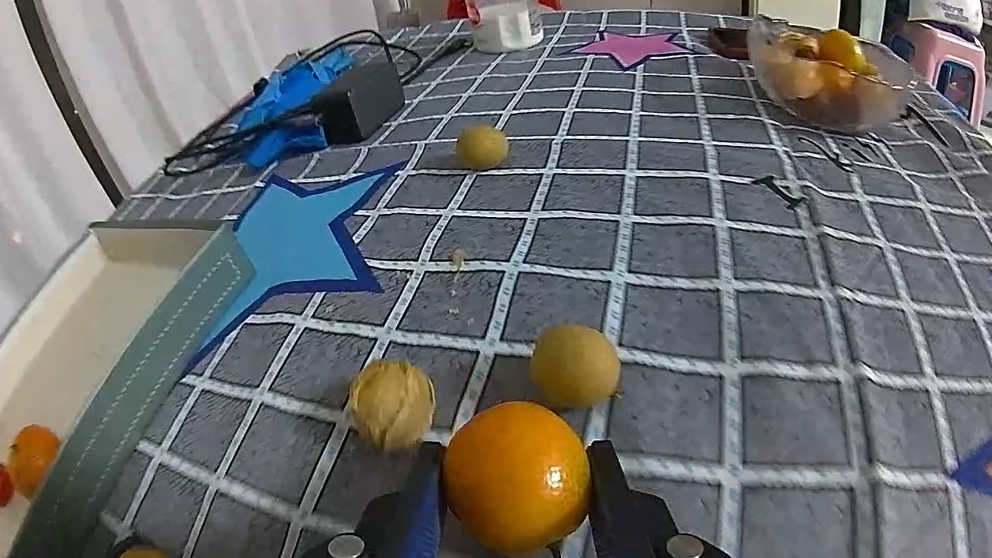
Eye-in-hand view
For my lab report, what is the width of the orange at (513, 468)?

Roughly 33 millimetres.

Do you think the grey checked cloth or the orange at (513, 468) is closer to the camera?

The orange is nearer.

